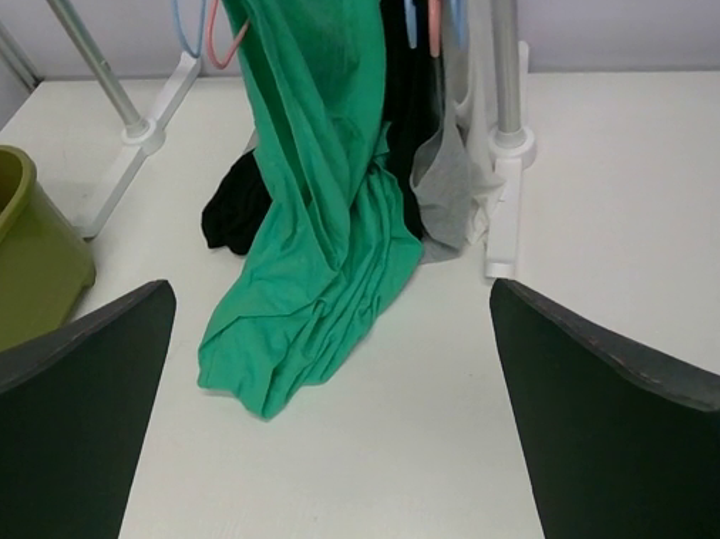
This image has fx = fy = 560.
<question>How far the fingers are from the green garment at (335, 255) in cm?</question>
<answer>38.6 cm</answer>
